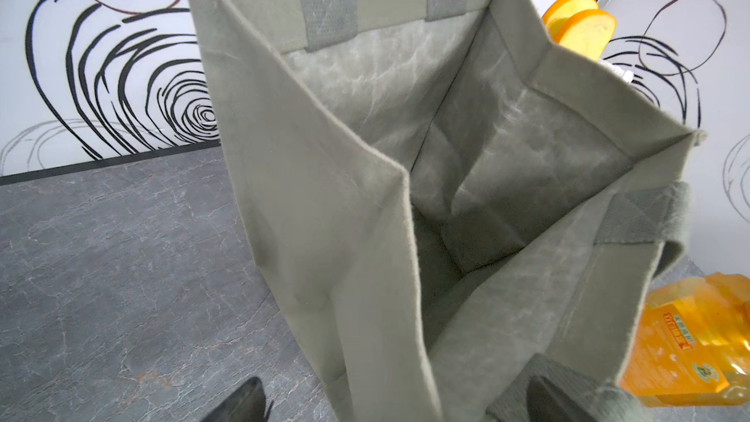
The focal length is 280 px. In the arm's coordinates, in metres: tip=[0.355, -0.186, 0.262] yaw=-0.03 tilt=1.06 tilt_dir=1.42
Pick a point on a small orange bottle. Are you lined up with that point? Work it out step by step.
Small orange bottle: at (717, 328)
Where the gripper would land if lowered vertically: (346, 411)
Offset right in the picture ≈ 0.279 m
Offset up in the picture ≈ 0.047 m
Picture right, in the arm's axes = (cos(yaw), sin(yaw)) = (cos(-0.03), sin(-0.03)) = (1.000, -0.030)
Picture up, in the arm's axes = (-sin(yaw), cos(yaw)) = (0.030, 1.000)
Move = offset right × picture right + offset up × picture up = 0.279 × (1.000, -0.030) + 0.047 × (0.030, 1.000) = (0.280, 0.039) m
Goal = tip + move = (0.355, -0.186) + (0.280, 0.039) = (0.635, -0.147) m
Length of the move = √(0.280² + 0.039²) = 0.283 m
Lined up (within 0.02 m)? 0.283 ≥ 0.02, so no
